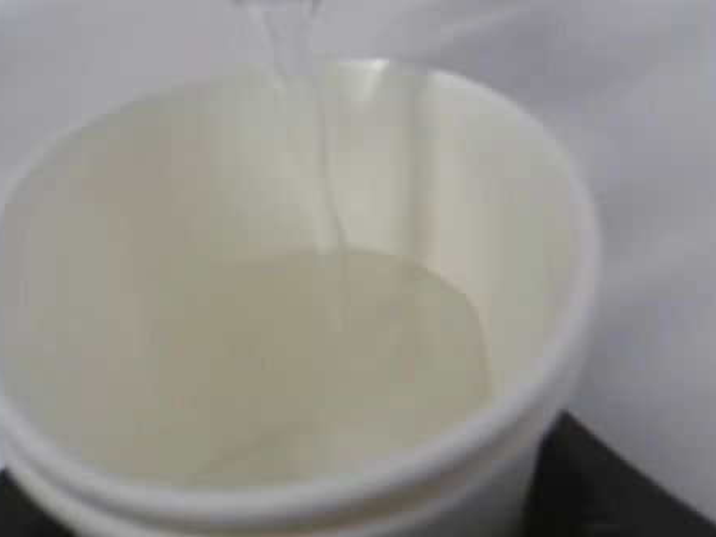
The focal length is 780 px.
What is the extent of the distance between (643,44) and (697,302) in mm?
123

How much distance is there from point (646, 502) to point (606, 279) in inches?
5.83

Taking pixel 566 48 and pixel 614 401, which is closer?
pixel 614 401

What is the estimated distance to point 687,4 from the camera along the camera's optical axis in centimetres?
30.9

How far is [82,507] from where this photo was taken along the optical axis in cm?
8.9

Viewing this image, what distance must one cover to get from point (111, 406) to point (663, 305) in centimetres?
16.0

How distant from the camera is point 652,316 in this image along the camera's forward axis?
215mm

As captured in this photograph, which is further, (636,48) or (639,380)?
(636,48)

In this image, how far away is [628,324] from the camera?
21.4cm

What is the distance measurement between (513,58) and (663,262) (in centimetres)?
11.2

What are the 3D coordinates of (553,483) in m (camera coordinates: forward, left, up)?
(0.089, -0.022, -0.024)

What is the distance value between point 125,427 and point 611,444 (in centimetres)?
12.6

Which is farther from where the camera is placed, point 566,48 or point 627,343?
point 566,48

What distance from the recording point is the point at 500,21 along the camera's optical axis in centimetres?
32.1

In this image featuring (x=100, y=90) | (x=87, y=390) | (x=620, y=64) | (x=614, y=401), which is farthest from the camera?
(x=100, y=90)

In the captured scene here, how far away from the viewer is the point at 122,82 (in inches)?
13.15

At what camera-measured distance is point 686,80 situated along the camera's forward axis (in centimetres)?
27.8

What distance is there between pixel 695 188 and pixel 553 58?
83 mm

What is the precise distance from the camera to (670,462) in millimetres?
187

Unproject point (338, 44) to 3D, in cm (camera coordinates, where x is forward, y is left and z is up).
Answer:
(32.9, 0.8, 9.4)

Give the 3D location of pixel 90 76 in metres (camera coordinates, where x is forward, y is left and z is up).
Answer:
(0.341, 0.118, 0.085)

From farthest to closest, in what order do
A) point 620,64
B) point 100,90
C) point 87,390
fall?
point 100,90
point 620,64
point 87,390

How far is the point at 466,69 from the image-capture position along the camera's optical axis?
303 millimetres
